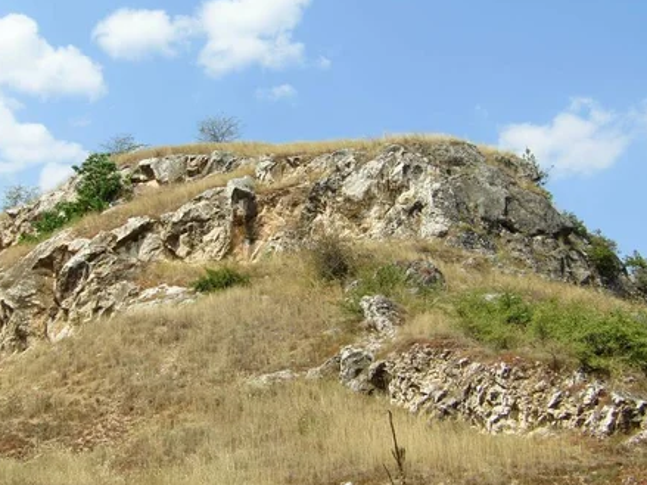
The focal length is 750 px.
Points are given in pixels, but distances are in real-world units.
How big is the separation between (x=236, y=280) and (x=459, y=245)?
6.85 metres

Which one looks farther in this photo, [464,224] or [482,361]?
[464,224]

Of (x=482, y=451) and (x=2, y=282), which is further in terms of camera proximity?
(x=2, y=282)

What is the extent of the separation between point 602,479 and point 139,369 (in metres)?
11.0

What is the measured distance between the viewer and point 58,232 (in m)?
27.8

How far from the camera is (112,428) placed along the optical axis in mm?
15047

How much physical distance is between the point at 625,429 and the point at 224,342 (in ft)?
31.9

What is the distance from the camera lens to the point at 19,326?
24.5 m

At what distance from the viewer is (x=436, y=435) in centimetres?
1169

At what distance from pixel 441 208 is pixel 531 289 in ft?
18.3

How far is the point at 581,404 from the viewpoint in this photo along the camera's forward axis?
11.6 meters

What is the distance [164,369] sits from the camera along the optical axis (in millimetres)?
17336

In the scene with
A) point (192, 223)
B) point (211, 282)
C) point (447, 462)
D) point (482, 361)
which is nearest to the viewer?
point (447, 462)

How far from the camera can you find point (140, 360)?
17.8m

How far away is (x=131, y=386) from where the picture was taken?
1657 cm

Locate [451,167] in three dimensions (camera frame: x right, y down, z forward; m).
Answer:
(4.45, -2.62, 26.35)

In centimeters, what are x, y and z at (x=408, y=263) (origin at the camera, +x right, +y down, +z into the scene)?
(224, 54, 1992)

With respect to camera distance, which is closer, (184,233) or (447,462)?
(447,462)

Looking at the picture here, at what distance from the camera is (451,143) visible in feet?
90.9

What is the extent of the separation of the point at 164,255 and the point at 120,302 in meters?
2.89

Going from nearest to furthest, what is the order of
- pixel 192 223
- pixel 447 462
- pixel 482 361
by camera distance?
pixel 447 462 → pixel 482 361 → pixel 192 223

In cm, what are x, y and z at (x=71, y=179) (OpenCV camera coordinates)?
(-1193, -300, 3483)

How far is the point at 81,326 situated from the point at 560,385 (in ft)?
46.5
